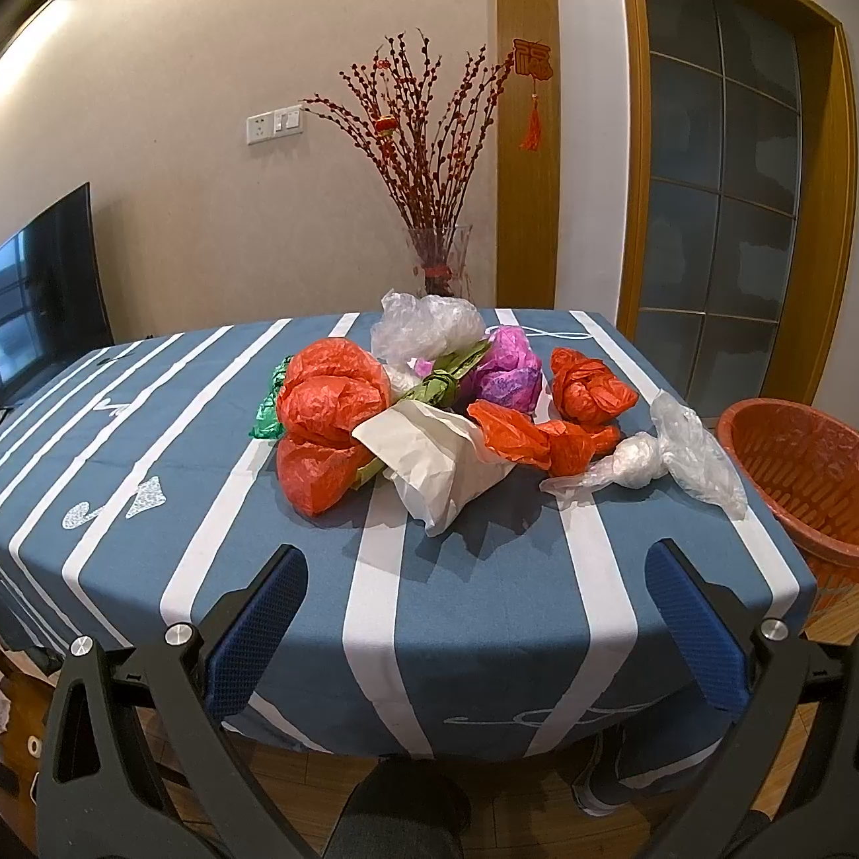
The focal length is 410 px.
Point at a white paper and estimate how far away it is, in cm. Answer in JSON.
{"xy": [440, 463], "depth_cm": 24.0}
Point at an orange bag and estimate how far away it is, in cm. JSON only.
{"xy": [337, 386], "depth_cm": 26.4}
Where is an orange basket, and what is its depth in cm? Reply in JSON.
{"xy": [778, 451], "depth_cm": 45.7}
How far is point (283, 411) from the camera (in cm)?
26.5
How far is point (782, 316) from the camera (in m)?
1.413
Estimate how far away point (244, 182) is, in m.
0.841
